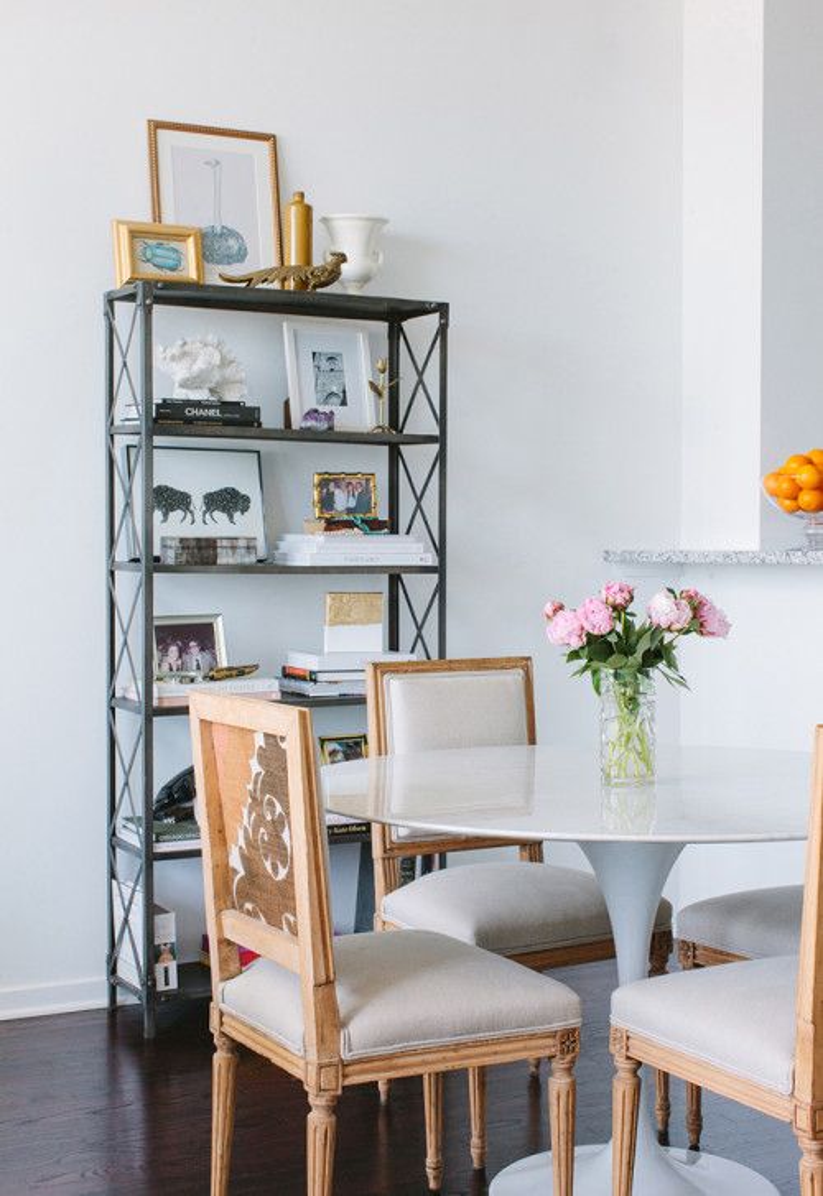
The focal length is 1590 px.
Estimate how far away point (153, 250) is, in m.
3.773
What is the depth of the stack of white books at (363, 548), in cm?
387.7
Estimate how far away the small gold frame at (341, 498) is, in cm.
400.8
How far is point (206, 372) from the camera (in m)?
3.750
